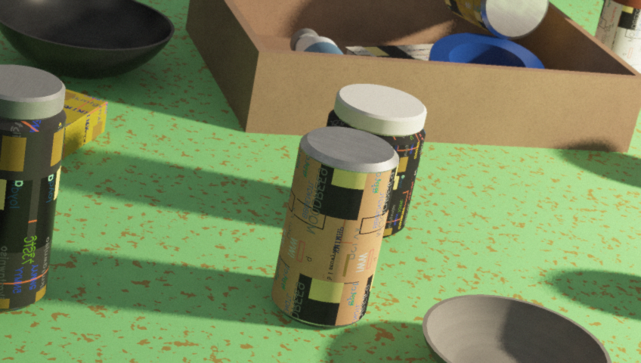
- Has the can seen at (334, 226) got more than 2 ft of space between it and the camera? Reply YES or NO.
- YES
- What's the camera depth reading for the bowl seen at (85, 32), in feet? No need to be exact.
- Looking through the camera, the bowl seen at (85, 32) is about 4 ft away.
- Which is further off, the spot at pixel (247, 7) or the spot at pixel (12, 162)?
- Between the spot at pixel (247, 7) and the spot at pixel (12, 162), the one lying at greater depth is the spot at pixel (247, 7).
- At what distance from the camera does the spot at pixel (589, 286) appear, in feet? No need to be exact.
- The spot at pixel (589, 286) is at a depth of 4 ft.
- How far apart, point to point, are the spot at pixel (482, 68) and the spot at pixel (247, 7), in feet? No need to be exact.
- The 3D distance between the spot at pixel (482, 68) and the spot at pixel (247, 7) comes to 1 ft.
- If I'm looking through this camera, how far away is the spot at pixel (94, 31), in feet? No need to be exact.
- The range from the camera to the spot at pixel (94, 31) is 4 ft.
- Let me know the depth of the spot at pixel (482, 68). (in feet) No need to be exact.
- The spot at pixel (482, 68) has a depth from the camera of 4 ft.
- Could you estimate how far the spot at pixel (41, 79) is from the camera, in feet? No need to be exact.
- Seen from the camera, the spot at pixel (41, 79) lies at a depth of 3 ft.
